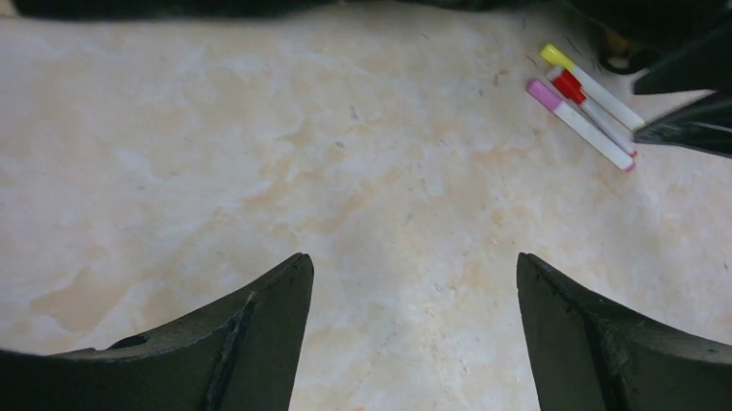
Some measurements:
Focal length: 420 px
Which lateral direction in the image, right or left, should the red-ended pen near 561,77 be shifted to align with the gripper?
left
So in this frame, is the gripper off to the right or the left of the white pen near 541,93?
left
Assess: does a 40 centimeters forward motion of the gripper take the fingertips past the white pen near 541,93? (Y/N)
Y
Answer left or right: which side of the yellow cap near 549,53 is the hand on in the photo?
left
